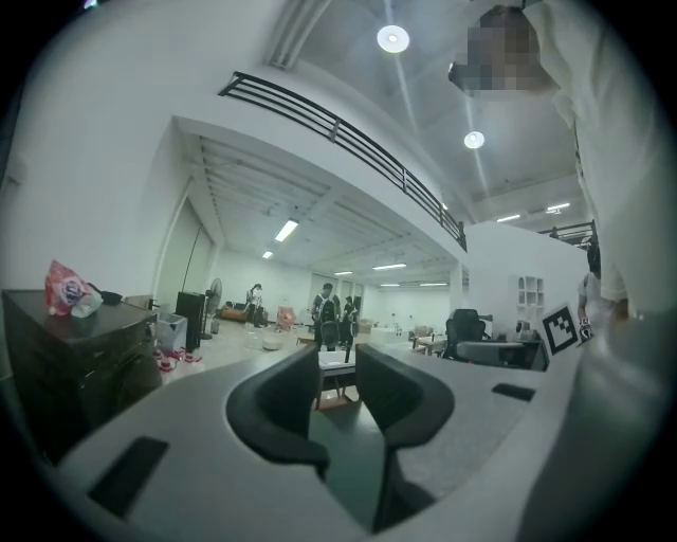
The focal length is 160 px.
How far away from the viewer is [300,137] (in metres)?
1.416

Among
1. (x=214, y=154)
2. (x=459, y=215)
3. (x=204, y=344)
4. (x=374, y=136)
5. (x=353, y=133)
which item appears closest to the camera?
(x=214, y=154)

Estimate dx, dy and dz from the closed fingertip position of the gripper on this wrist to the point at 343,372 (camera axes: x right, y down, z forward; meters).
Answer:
(0.063, 0.990, 1.312)

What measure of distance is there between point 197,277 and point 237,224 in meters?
2.020

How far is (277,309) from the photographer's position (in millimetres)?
6485

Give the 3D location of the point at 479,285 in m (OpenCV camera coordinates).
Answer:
(4.081, 0.516, 3.640)

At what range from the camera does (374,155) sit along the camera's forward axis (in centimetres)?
243.7

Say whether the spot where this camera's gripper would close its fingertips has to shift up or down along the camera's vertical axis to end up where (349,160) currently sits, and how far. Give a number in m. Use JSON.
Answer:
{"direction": "up", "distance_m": 1.365}

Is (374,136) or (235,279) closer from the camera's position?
(374,136)

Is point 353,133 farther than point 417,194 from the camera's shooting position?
No

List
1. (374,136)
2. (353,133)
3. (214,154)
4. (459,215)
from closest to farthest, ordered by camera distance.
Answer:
(214,154)
(353,133)
(374,136)
(459,215)

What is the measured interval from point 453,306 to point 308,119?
4724 millimetres

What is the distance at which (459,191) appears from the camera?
4.277 meters

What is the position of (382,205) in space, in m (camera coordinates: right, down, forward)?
(0.623, -0.827, 2.033)

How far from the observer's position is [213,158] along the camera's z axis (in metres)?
1.640

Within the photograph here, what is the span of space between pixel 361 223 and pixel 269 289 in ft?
16.481

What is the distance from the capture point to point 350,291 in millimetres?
7102

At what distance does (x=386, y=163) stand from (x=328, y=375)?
321.3 centimetres

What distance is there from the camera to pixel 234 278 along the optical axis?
226.87 inches

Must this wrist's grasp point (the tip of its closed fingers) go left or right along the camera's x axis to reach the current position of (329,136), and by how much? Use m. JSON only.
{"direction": "left", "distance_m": 0.098}

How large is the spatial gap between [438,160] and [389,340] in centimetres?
589.9

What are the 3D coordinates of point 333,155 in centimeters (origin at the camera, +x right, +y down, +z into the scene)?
(-2.7, -129.5, 162.7)

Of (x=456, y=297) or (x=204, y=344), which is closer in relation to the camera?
(x=204, y=344)

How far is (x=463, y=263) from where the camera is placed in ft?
12.086

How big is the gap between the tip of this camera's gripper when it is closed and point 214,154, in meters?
2.705

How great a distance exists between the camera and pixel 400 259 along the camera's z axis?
462.1cm

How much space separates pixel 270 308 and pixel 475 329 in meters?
6.651
